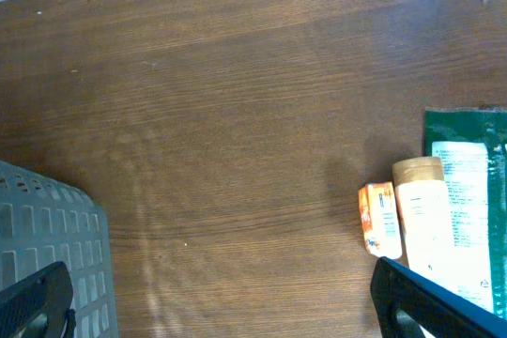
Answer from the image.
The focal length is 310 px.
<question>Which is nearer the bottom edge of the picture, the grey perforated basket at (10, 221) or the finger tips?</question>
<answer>The finger tips.</answer>
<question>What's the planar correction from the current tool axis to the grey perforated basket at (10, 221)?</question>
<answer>15.6 cm left / 5.9 cm down.</answer>
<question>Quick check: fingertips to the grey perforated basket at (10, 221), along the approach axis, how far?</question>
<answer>About 11.1 cm.</answer>
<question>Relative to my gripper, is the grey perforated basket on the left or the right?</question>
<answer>Left.</answer>
